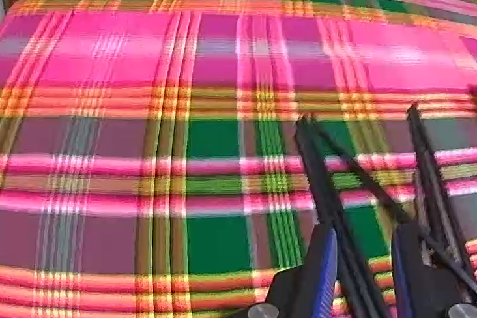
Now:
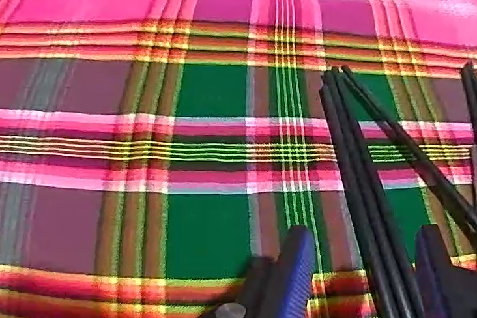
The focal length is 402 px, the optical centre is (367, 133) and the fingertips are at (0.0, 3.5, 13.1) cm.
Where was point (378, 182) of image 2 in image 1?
[340, 204]
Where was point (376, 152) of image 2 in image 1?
[338, 180]
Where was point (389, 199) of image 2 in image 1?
[349, 216]
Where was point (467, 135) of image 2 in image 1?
[411, 163]
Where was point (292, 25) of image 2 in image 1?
[270, 83]
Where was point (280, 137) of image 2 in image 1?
[266, 172]
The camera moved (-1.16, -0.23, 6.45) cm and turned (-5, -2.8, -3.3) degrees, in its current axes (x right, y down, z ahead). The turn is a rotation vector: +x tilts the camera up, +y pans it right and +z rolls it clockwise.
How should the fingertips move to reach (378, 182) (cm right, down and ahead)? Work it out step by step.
Same point in image 1: (340, 204)
Lens distortion: small
Without the rotation = (340, 204) rotated by (5, 2.8, 3.3) degrees = (357, 167)
Parallax in x = 357 - 378 = -21 px
Pixels from centre = 357 - 367 = -10 px
Depth = (focal length * move right - pixels from centre * move ahead) / parallax = (402 * (-1.16) - (-10) * 6.45) / (-21) = (-466.32 - (-64.5)) / (-21) = -401.82 / (-21) = 19.1 cm
Right of the camera = (x - centre x) * depth / focal length = (378 - 367) * 19.1 / 402 = 0.5 cm
Down from the camera = (y - centre y) * depth / focal length = (182 - 133) * 19.1 / 402 = 2.3 cm
From the fingertips = (right, down, depth) - fingertips = (0.5, 2.3, 19.1) - (0.0, 3.5, 13.1) = (0.5, -1.2, 6.0) cm
If I closed now, would that point be between the fingertips? no
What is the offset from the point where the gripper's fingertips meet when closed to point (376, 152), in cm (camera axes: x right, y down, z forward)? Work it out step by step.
Same point in image 1: (338, 180)
Lens distortion: small
Without the rotation = (338, 180) rotated by (5, 2.8, 3.3) degrees = (356, 143)
Parallax in x = 356 - 376 = -20 px
Pixels from centre = 356 - 367 = -11 px
Depth = (focal length * move right - pixels from centre * move ahead) / parallax = (402 * (-1.16) - (-11) * 6.45) / (-20) = (-466.32 - (-70.95)) / (-20) = -395.37 / (-20) = 19.8 cm
Right of the camera = (x - centre x) * depth / focal length = (376 - 367) * 19.8 / 402 = 0.4 cm
Down from the camera = (y - centre y) * depth / focal length = (152 - 133) * 19.8 / 402 = 0.9 cm
From the fingertips = (right, down, depth) - fingertips = (0.4, 0.9, 19.8) - (0.0, 3.5, 13.1) = (0.4, -2.6, 6.7) cm
If I closed now, would that point be between the fingertips? no
